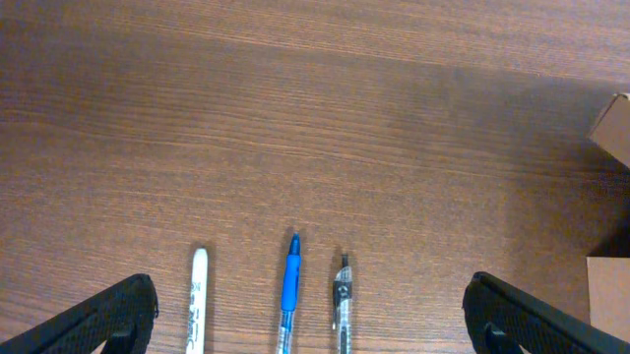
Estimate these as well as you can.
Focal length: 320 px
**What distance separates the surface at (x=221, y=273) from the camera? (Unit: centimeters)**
25.1 cm

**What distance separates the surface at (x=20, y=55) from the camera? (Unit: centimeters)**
28.9 cm

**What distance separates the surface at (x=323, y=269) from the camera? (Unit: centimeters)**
25.4 cm

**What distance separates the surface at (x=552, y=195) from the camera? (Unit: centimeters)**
27.4 cm

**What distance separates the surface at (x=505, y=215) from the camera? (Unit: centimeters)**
26.9 cm

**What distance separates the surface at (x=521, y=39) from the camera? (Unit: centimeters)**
31.1 cm

